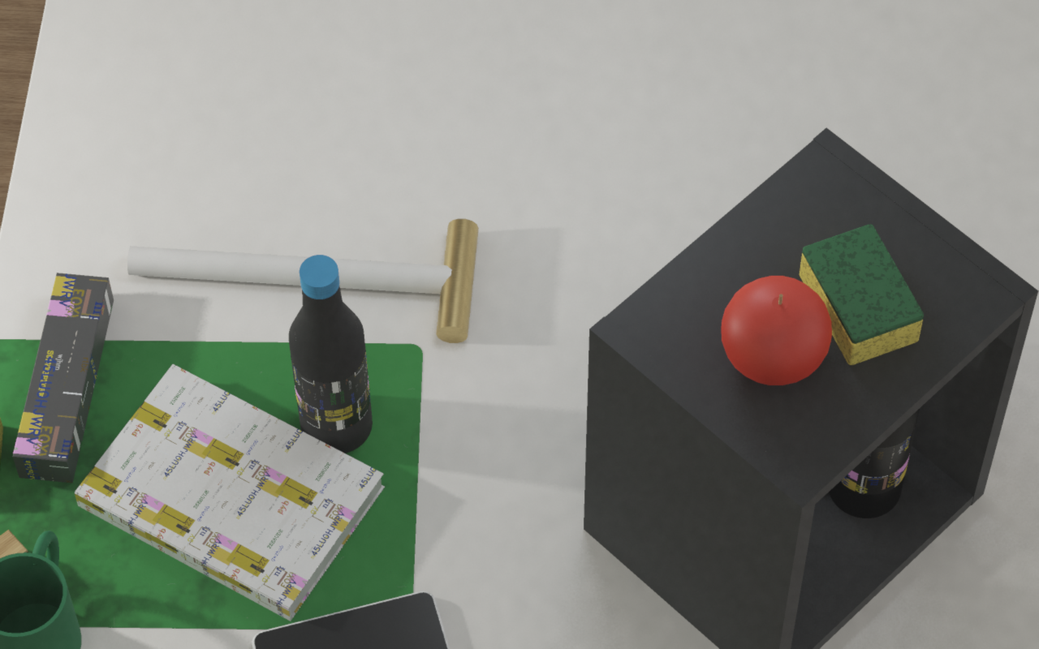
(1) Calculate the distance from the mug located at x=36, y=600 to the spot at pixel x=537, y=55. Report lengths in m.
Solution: The vector from the mug located at x=36, y=600 to the spot at pixel x=537, y=55 has a length of 0.68 m.
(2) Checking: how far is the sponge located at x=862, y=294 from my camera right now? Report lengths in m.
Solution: The estimated depth of the sponge located at x=862, y=294 from the camera is 2.06 m.
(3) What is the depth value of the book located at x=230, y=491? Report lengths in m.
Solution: The book located at x=230, y=491 sits 2.34 m from the camera.
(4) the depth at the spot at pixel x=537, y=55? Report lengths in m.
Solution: From the viewpoint of this photo, the spot at pixel x=537, y=55 is 2.61 m away.
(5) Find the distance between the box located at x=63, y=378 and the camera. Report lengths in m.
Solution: From the lens, the box located at x=63, y=378 is about 2.38 m away.
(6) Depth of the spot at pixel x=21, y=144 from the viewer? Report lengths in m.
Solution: The camera sees the spot at pixel x=21, y=144 at a depth of 2.56 m.
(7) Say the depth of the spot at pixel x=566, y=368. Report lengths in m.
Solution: From where the picture was taken, the spot at pixel x=566, y=368 is about 2.43 m away.
